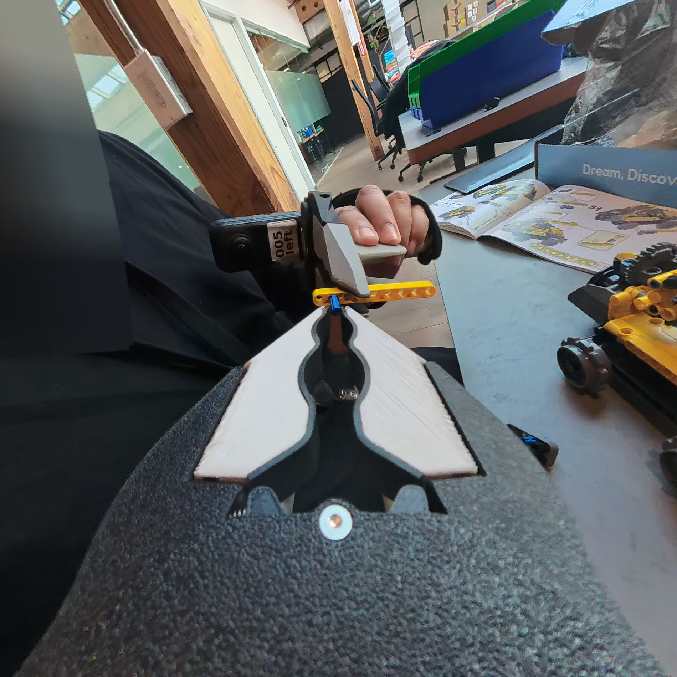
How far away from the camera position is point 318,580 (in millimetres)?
45

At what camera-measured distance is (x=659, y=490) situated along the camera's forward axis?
0.509ft

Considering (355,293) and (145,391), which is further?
(145,391)

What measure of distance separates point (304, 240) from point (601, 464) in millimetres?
259

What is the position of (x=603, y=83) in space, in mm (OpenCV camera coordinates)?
(308, -296, 335)

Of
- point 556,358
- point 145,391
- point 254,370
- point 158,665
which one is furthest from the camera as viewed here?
point 556,358

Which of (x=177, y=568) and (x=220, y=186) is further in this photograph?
(x=220, y=186)

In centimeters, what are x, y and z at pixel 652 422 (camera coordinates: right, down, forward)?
(19.3, 5.2, 17.7)

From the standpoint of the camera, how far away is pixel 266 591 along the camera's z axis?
1.71 inches

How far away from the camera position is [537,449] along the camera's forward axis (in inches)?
7.10

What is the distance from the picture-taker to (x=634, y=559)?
14.1cm

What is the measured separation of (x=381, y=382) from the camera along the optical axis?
0.291 ft

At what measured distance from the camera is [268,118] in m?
4.039

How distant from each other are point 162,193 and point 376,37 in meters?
6.754

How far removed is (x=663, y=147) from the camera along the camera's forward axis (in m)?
0.287

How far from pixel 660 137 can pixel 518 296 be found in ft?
0.680

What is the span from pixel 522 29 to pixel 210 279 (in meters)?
0.781

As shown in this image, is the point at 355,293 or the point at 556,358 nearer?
the point at 355,293

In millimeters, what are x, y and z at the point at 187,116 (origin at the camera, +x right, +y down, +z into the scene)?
(-361, -531, 684)

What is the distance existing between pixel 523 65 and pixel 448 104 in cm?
15.2

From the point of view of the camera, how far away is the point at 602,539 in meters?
0.151

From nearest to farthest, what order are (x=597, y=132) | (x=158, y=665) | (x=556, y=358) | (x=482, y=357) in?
(x=158, y=665) → (x=556, y=358) → (x=482, y=357) → (x=597, y=132)

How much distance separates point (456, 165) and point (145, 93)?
2587mm
